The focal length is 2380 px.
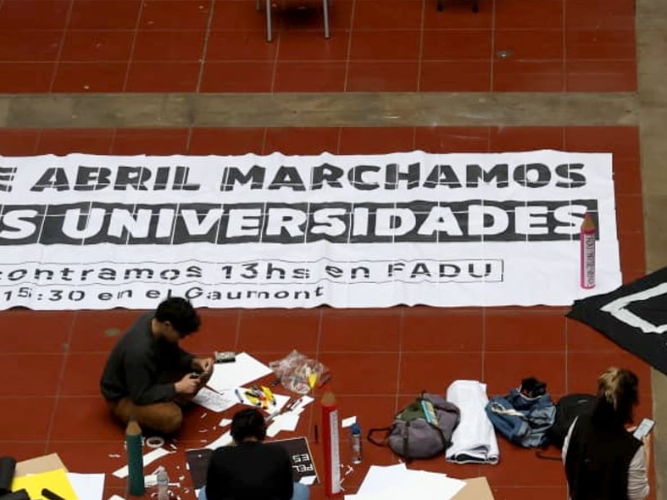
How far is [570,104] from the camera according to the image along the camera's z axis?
16725mm

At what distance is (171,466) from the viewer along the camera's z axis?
13984 mm

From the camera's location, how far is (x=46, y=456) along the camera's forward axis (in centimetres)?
1402

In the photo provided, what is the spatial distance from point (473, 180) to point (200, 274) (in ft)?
6.56

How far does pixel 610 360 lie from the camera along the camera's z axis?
14.5 metres

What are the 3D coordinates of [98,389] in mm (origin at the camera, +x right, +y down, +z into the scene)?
(-1427, 848, 14567)

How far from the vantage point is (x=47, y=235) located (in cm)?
1579

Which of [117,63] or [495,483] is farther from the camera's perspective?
[117,63]

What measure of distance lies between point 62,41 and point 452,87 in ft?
9.74

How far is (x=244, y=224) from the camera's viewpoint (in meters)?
15.8

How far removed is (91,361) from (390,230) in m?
2.21

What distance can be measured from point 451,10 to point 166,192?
9.91 ft

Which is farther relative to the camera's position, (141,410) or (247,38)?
(247,38)

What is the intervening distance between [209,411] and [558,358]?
7.04ft

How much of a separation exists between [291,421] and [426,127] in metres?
3.16

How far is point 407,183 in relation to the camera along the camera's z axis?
630 inches

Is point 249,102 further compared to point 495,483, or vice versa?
point 249,102

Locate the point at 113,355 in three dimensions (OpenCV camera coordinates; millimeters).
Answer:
(-1288, 619, 14048)

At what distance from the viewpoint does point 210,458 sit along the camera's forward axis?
43.8 ft

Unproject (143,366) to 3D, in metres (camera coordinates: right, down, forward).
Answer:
(-1.10, 0.68, 13.92)

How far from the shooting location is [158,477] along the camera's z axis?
1385 cm
